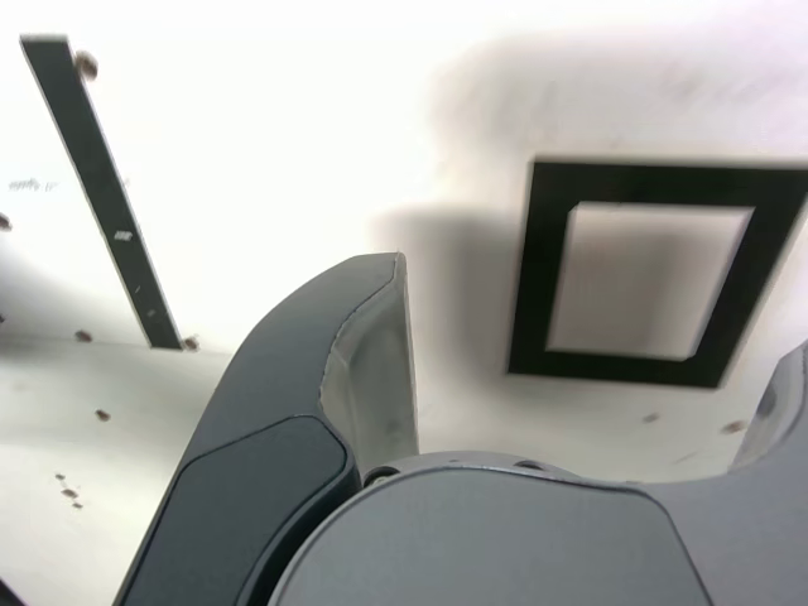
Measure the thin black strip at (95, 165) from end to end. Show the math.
Real size ~ 14.6 cm
Endpoints: (42, 37), (171, 347)
Size in pixels = sqrt((171 - 42)**2 + (347 - 37)**2) = 336 px
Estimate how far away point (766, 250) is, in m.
0.183
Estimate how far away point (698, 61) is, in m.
0.153
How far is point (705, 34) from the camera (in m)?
0.149
